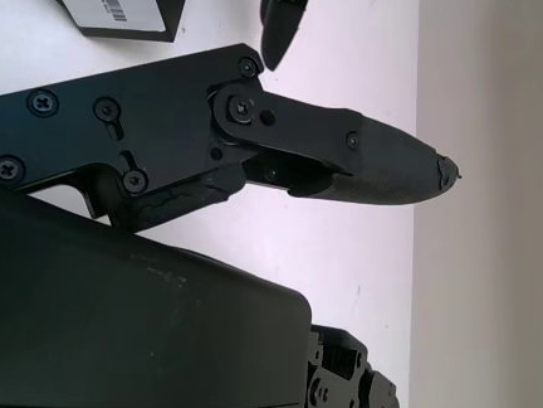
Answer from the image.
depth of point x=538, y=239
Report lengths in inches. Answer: about 22.9 in
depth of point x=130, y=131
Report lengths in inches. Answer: about 3.0 in
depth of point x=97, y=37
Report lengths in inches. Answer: about 8.9 in
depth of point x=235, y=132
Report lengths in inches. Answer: about 3.3 in
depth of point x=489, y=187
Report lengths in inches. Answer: about 25.0 in
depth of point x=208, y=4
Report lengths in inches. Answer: about 12.0 in
